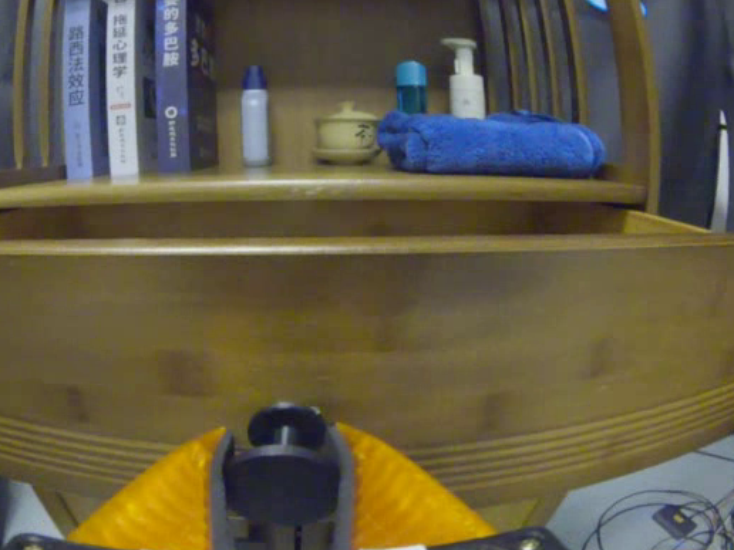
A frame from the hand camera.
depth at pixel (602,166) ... 0.352m.
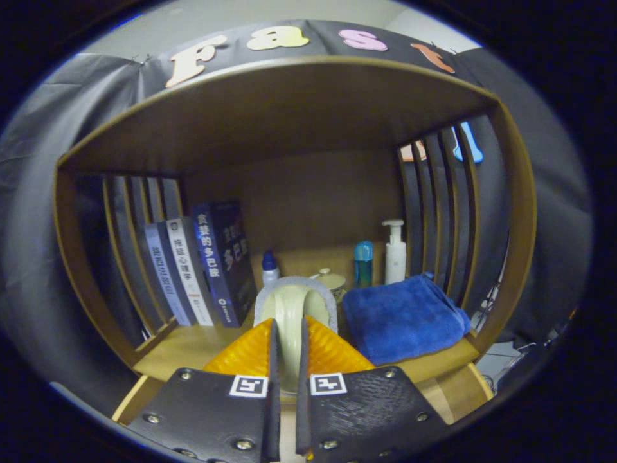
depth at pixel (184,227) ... 0.308m.
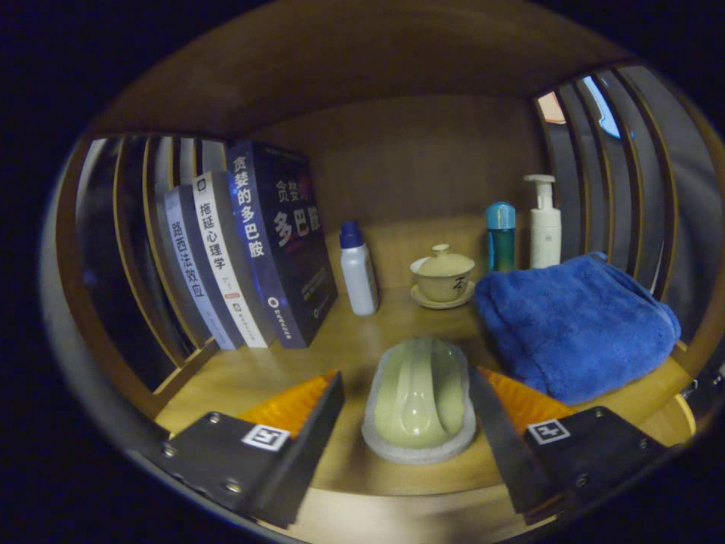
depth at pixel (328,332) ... 0.294m.
